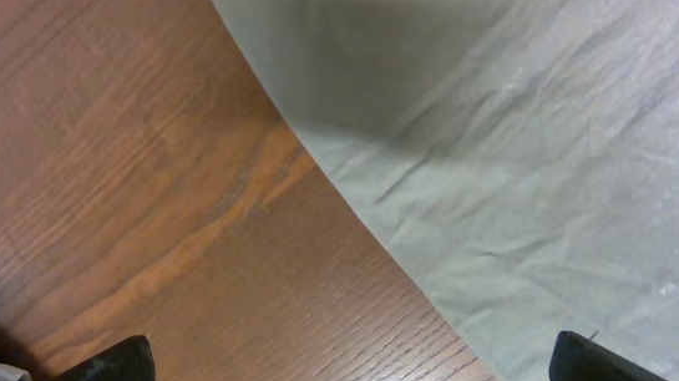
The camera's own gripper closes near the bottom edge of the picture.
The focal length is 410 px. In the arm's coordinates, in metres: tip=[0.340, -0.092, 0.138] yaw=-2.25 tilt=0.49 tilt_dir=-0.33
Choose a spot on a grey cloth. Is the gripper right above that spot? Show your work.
Grey cloth: at (522, 127)
Where the gripper would land: (395, 285)
Gap right in the picture ≈ 0.068 m
Gap up in the picture ≈ 0.086 m
Picture right, in the arm's axes = (cos(yaw), sin(yaw)) = (cos(-2.25), sin(-2.25)) = (-0.628, -0.778)
Picture up, in the arm's axes = (-sin(yaw), cos(yaw)) = (0.778, -0.628)
Move = gap right * picture right + gap up * picture up = 0.068 * (-0.628, -0.778) + 0.086 * (0.778, -0.628) = (0.024, -0.107) m
Goal = tip + move = (0.340, -0.092) + (0.024, -0.107) = (0.364, -0.199) m
Length of the move = sqrt(0.024^2 + (-0.107)^2) = 0.110 m
Lined up (within 0.02 m)? 0.110 >= 0.02, so no
